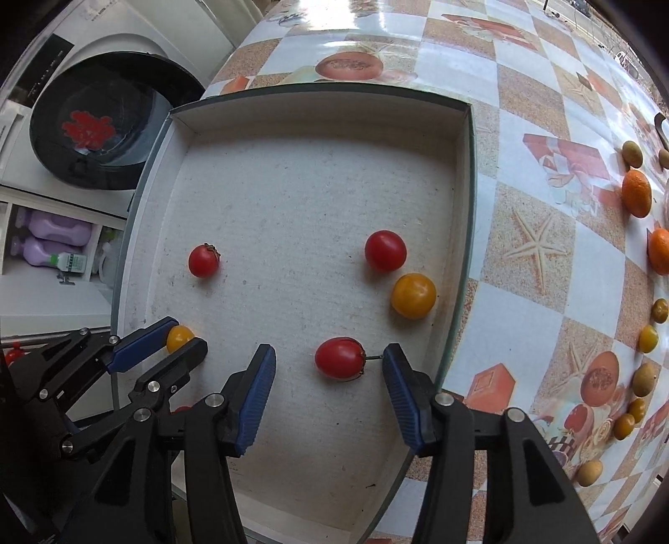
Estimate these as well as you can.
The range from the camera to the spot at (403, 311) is 115 millimetres.
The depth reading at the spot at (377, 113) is 123 millimetres.
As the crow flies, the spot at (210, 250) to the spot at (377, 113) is 127 millimetres.
